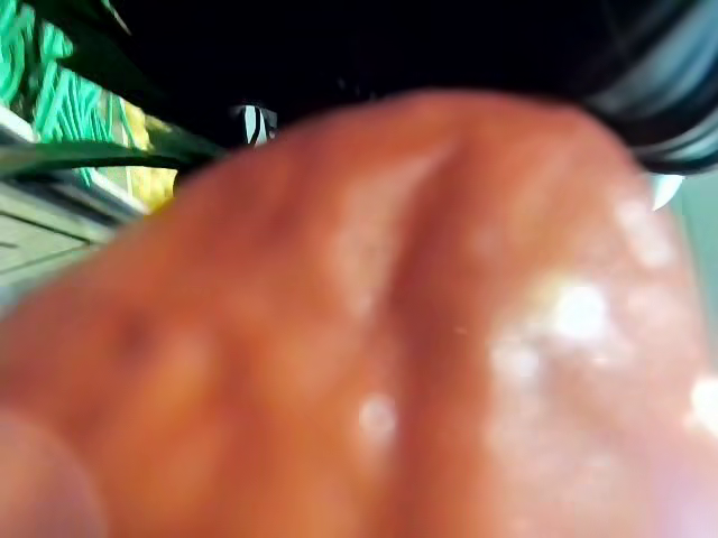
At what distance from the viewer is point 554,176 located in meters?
0.050

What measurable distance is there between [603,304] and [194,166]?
0.099 m

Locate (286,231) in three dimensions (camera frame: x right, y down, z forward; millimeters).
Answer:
(-12, -7, 50)

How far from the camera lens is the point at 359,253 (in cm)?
4.8

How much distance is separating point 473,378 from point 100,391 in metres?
0.046

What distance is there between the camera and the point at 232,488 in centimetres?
3.8

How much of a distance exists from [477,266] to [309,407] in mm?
28

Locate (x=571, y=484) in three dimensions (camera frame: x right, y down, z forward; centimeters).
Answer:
(2.4, 2.4, 4.0)

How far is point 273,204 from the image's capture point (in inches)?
2.07

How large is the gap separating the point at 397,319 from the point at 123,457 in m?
0.036

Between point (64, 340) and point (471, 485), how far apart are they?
54 millimetres

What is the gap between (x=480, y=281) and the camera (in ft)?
0.147

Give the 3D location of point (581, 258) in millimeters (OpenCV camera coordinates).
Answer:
(30, -3, 48)

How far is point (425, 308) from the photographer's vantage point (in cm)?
4.5

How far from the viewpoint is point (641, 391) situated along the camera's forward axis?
0.146 ft

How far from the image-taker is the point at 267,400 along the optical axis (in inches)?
1.64

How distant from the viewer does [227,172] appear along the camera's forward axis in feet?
0.189
